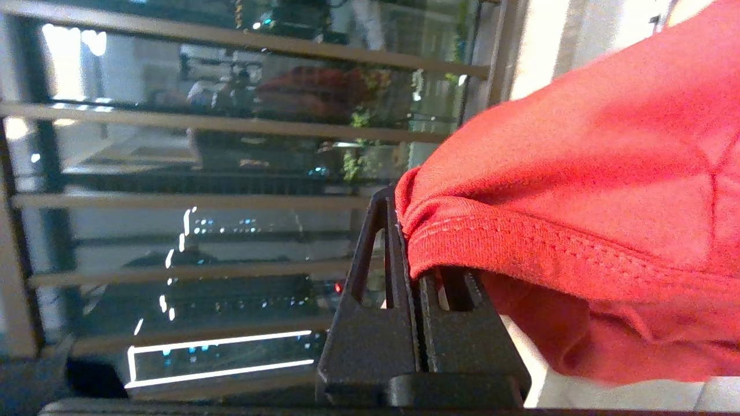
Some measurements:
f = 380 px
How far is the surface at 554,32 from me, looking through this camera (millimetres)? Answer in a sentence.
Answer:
The surface at 554,32 sits 594 millimetres from the camera.
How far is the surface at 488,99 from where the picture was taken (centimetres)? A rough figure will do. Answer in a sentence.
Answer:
The range from the camera to the surface at 488,99 is 69 centimetres.
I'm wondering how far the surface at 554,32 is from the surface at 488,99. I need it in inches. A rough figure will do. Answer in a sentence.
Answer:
The straight-line distance between the surface at 488,99 and the surface at 554,32 is 6 inches.
